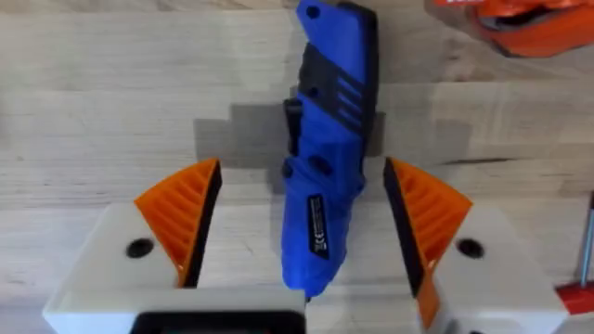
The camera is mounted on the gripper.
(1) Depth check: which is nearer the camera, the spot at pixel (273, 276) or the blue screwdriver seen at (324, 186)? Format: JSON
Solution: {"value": "blue screwdriver seen at (324, 186)"}
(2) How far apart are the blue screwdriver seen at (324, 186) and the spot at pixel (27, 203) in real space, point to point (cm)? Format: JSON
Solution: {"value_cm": 22.6}
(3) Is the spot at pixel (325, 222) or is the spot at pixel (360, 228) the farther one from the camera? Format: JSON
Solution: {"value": "spot at pixel (360, 228)"}
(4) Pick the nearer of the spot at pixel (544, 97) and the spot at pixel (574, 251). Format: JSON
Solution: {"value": "spot at pixel (544, 97)"}
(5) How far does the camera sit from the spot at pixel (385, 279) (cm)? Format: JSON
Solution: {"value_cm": 29.9}
